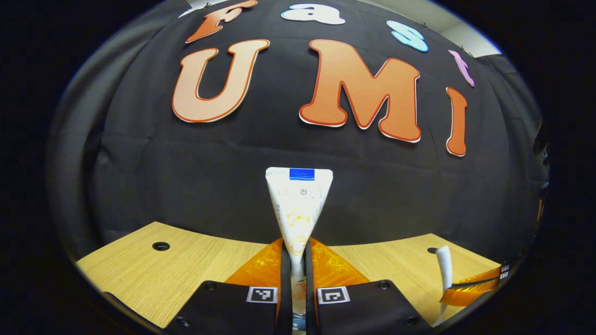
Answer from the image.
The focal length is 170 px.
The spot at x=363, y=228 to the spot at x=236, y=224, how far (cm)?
Approximately 41.5 centimeters.
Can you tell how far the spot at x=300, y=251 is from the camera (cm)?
Approximately 10.6 centimeters.
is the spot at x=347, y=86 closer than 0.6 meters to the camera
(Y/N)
Y.
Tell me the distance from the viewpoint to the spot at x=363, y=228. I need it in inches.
Approximately 19.9 inches.
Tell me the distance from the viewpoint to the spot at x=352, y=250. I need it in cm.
Approximately 49.4 centimeters.
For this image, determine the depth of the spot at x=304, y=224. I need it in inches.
Approximately 4.5 inches.
